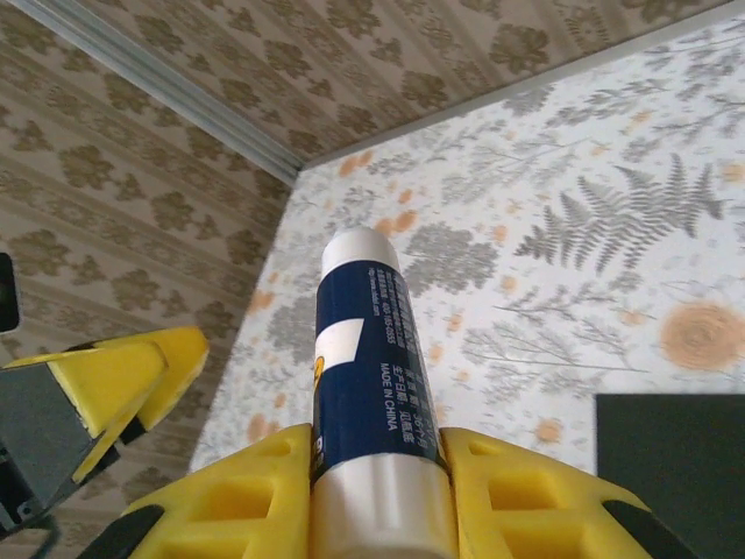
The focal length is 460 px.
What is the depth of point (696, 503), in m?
0.257
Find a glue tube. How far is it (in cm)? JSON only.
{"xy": [381, 501], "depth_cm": 6.6}
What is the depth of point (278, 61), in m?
0.638
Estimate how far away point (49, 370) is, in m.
0.175
